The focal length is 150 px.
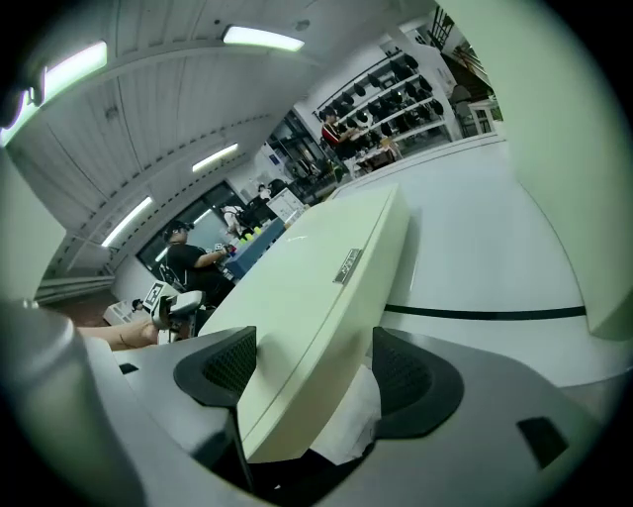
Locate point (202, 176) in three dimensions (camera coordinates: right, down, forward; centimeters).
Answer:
(-317.9, -220.8, 342.0)

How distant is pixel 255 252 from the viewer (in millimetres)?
1415

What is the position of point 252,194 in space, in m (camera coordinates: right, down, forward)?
(-1.851, -1.808, 4.203)

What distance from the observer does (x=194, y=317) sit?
0.21m

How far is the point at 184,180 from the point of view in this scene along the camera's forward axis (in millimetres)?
2793

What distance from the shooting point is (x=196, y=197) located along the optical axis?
3.54 metres

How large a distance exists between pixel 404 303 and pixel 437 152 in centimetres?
50.2

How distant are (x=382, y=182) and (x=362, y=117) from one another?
9.138 feet

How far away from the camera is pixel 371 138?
89.48 inches

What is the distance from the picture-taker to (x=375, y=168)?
2500 millimetres

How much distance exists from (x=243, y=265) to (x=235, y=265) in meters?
0.10

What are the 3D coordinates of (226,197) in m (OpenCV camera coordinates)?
(-2.752, -1.775, 4.161)

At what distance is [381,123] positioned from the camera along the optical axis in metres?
1.98

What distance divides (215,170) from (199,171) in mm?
848

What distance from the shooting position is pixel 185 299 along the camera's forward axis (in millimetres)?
193

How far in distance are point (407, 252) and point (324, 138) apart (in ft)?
8.94

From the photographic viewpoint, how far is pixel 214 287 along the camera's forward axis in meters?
1.19
